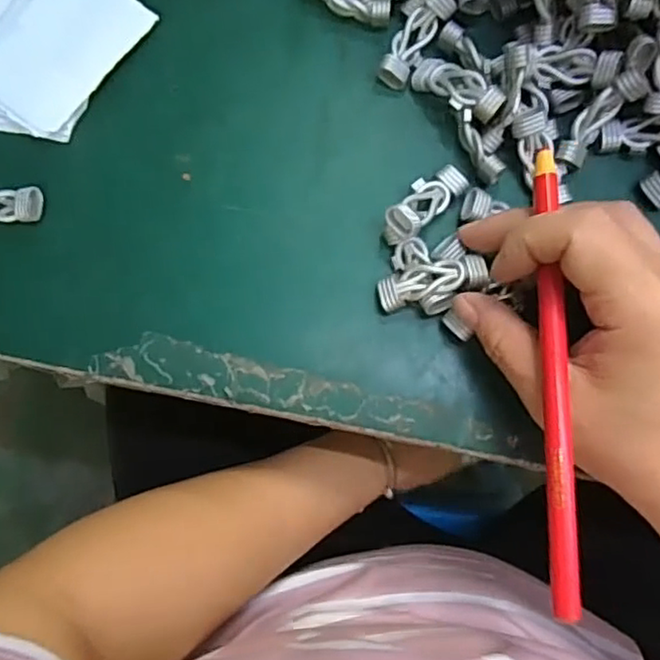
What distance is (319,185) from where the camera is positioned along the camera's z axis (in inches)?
11.65

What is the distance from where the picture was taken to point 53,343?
0.28m

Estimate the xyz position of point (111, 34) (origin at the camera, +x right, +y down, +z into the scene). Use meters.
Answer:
(-0.102, -0.137, 0.292)

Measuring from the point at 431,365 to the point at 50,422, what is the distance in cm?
83.3

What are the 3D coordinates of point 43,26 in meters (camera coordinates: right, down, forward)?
(-0.137, -0.144, 0.296)

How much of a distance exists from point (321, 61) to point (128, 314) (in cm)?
15.2

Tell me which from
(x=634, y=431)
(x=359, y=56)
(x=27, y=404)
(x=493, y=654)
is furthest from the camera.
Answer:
(x=27, y=404)

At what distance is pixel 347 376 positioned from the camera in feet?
0.92

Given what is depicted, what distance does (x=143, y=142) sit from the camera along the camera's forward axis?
0.966ft

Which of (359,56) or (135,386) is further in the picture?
(359,56)

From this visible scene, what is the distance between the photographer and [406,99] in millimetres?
304

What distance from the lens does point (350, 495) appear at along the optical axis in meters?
0.34

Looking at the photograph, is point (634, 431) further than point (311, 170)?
No

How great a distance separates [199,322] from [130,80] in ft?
0.40

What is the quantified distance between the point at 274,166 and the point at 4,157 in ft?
0.42

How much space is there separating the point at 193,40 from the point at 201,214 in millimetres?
85

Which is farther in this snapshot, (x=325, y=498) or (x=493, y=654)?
(x=325, y=498)

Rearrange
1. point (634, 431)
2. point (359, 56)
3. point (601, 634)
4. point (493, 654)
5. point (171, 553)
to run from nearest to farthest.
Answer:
point (634, 431) < point (493, 654) < point (171, 553) < point (359, 56) < point (601, 634)

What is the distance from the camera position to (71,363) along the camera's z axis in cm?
27.9

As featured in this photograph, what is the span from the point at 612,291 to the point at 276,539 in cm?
19.3

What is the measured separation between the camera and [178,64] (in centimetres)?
30.0

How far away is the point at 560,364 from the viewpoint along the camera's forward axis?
23.3 centimetres

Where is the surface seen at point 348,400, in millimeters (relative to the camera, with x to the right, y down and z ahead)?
(8, 31, 279)
